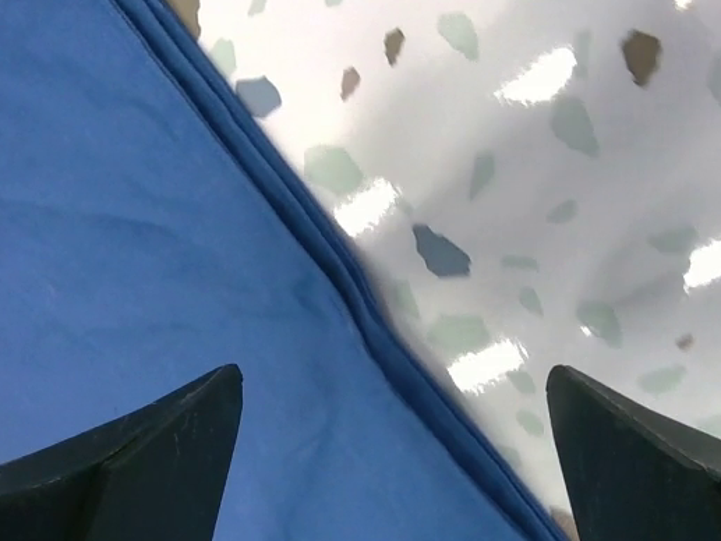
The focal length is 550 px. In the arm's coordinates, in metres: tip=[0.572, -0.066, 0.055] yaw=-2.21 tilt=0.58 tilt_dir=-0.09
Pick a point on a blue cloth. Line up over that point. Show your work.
Blue cloth: at (134, 247)
Where the gripper would land: (430, 327)
Gap right in the picture ≈ -0.116 m
Gap up in the picture ≈ 0.018 m
Picture right, in the arm's axes = (cos(yaw), sin(yaw)) = (cos(-2.21), sin(-2.21)) = (-0.597, -0.803)
Picture up, in the arm's axes = (-sin(yaw), cos(yaw)) = (0.803, -0.597)
Move = gap right × picture right + gap up × picture up = -0.116 × (-0.597, -0.803) + 0.018 × (0.803, -0.597) = (0.084, 0.082) m
New position = tip + move = (0.572, -0.066) + (0.084, 0.082) = (0.656, 0.016) m
Length of the move = √(0.084² + 0.082²) = 0.117 m
Lined up to begin with (within 0.02 m)? 0.117 ≥ 0.02, so no
